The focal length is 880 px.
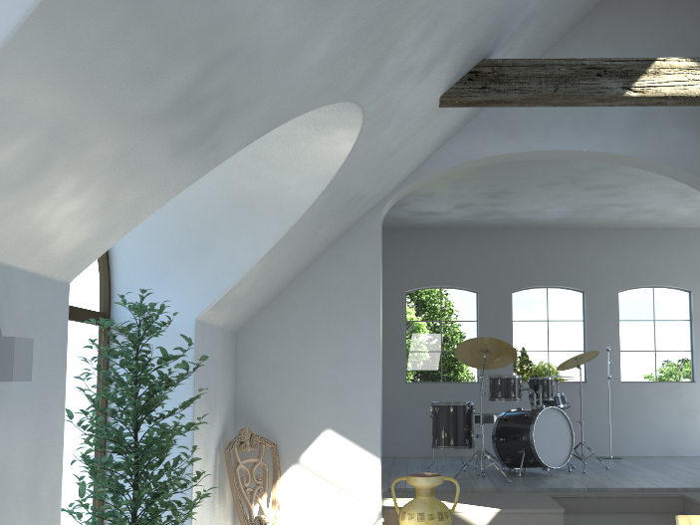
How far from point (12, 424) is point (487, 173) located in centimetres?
628

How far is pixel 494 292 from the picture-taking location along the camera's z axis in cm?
1136

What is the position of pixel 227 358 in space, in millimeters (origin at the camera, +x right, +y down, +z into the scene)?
(-819, 643, 5980)

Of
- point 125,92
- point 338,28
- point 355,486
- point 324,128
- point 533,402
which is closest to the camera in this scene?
point 125,92

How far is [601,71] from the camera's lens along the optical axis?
16.7 feet

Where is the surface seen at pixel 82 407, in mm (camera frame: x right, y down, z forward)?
(-1434, 782, 4825)

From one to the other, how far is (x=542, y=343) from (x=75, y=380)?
7.69 m

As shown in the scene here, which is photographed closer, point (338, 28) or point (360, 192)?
point (338, 28)

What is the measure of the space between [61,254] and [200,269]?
2.12 m

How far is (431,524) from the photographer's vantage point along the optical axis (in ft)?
20.7

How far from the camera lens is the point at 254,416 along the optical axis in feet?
20.4

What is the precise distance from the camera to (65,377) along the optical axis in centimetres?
325

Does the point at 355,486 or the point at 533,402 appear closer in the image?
the point at 355,486

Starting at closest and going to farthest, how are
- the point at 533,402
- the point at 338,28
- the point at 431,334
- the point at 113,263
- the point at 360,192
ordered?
the point at 338,28 < the point at 113,263 < the point at 360,192 < the point at 533,402 < the point at 431,334

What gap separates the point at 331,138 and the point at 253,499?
8.44ft

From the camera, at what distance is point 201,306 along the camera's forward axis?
516 cm

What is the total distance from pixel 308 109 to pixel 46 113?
1526mm

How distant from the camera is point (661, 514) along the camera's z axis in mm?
7364

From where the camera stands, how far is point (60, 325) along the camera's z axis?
3.21 metres

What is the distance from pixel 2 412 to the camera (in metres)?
2.76

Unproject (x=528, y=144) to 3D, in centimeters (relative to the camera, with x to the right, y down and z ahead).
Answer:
(129, -85, 635)

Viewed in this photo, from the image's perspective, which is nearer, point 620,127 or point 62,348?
point 62,348

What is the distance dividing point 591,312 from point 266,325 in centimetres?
617
